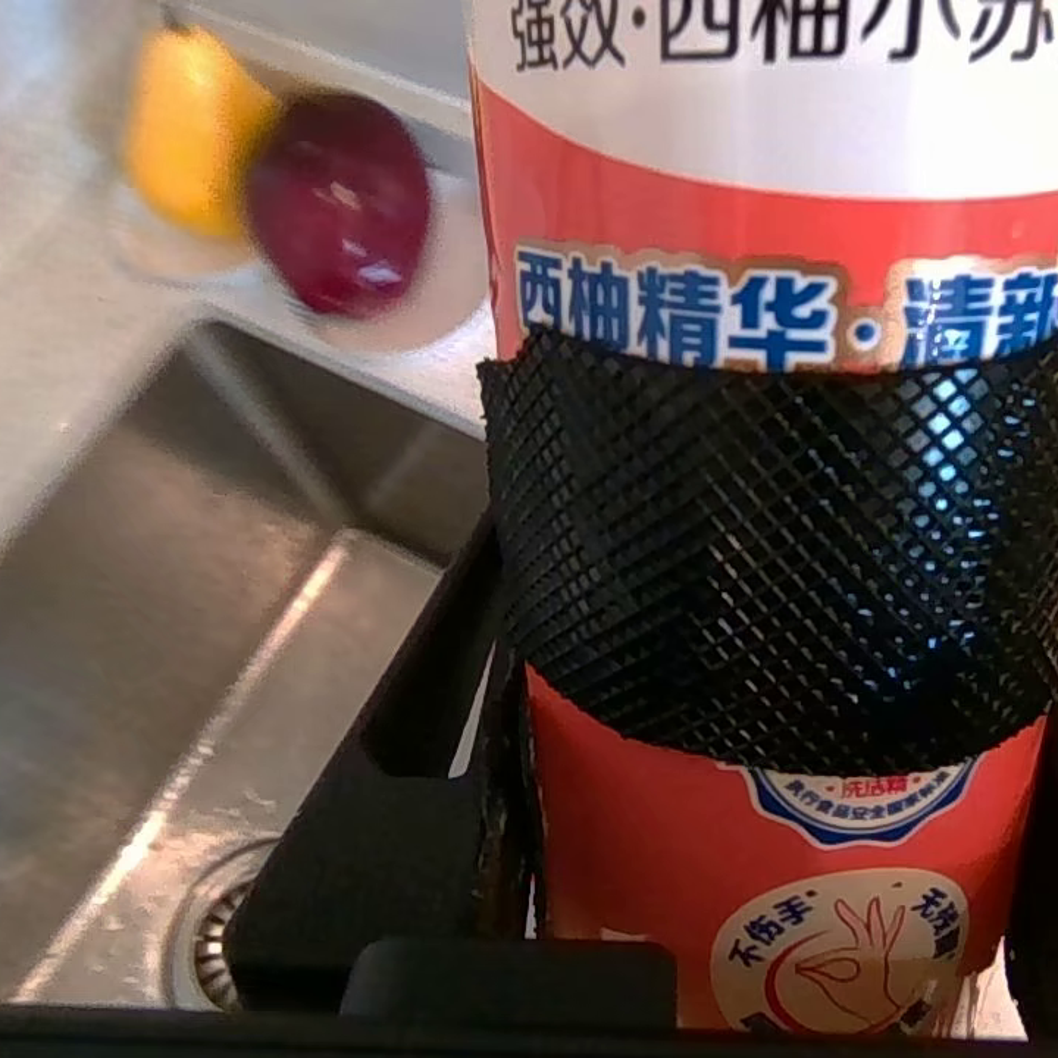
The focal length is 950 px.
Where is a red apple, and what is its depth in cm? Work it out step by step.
Location: (337, 196)
Endpoints: (321, 311), (353, 95)
Apparent size = √((353 - 321)² + (311 - 95)²) = 218 px
Real size ≈ 8.6 cm
Distance = focal length × real size / apparent size = 950 × 8.6 / 218 = 37.5 cm
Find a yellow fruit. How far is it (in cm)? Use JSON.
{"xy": [199, 100], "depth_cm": 38.1}
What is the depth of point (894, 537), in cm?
7.2
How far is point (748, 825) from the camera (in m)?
0.084
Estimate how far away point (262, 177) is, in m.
0.368
